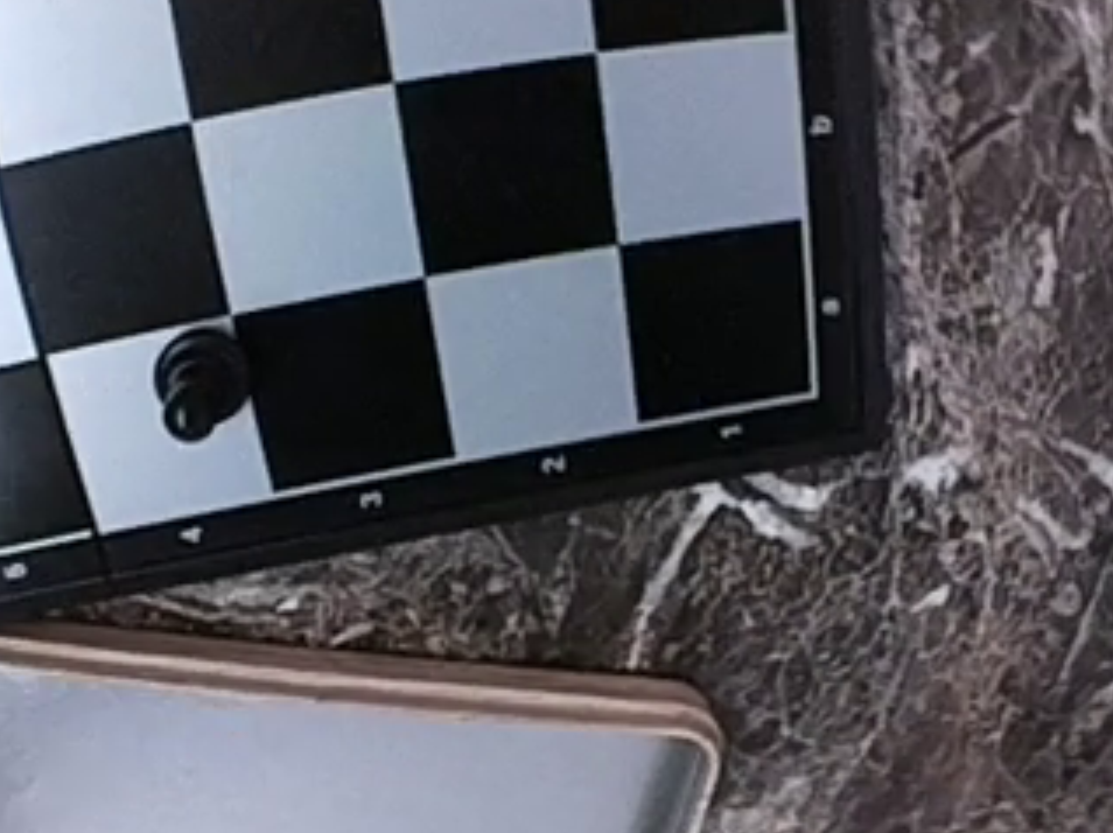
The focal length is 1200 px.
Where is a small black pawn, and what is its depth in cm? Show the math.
Location: (201, 376)
Opposite edges: (201, 330), (201, 439)
Size in the image = 439 - 330 = 109 px
Actual size ~ 1.7 cm
Distance from the camera = focal length * actual size / size in the image = 1200 * 1.7 / 109 = 18.7 cm
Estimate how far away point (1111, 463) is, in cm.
24.7
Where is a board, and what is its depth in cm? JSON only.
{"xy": [372, 26], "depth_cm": 16.2}
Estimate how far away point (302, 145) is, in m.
0.168
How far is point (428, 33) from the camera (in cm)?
16.4
